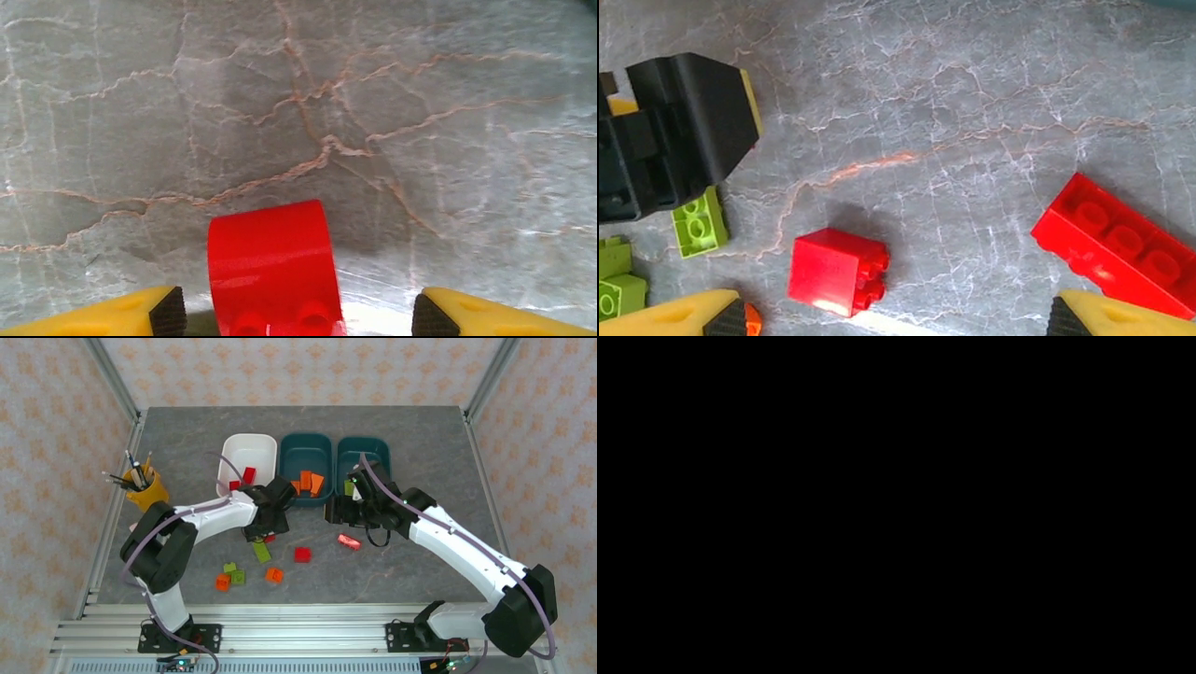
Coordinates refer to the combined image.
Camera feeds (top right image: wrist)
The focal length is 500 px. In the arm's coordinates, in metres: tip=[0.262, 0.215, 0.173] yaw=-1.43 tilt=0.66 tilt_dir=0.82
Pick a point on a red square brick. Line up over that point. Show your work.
Red square brick: at (839, 272)
Where the gripper would land: (1041, 212)
Error right in the image ≈ -0.092 m
Error up in the image ≈ -0.029 m
Image right, in the arm's axes = (cos(yaw), sin(yaw)) = (cos(-1.43), sin(-1.43)) = (0.140, -0.990)
Image up, in the arm's axes = (-sin(yaw), cos(yaw)) = (0.990, 0.140)
Move = error right × image right + error up × image up = -0.092 × (0.140, -0.990) + (-0.029) × (0.990, 0.140) = (-0.042, 0.087) m
Target = tip + move = (0.262, 0.215) + (-0.042, 0.087) = (0.220, 0.302) m
Distance to move = √((-0.042)² + 0.087²) = 0.097 m
Lined up before the move (within 0.02 m)? 0.097 ≥ 0.02, so no
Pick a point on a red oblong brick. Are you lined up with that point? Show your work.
Red oblong brick: at (1122, 245)
Where the gripper would land: (1041, 212)
Error right in the image ≈ 0.035 m
Error up in the image ≈ -0.008 m
Image right, in the arm's axes = (cos(yaw), sin(yaw)) = (cos(-1.43), sin(-1.43)) = (0.140, -0.990)
Image up, in the arm's axes = (-sin(yaw), cos(yaw)) = (0.990, 0.140)
Move = error right × image right + error up × image up = 0.035 × (0.140, -0.990) + (-0.008) × (0.990, 0.140) = (-0.003, -0.036) m
Target = tip + move = (0.262, 0.215) + (-0.003, -0.036) = (0.259, 0.179) m
Distance to move = √((-0.003)² + (-0.036)²) = 0.036 m
Lined up (within 0.02 m)? 0.036 ≥ 0.02, so no
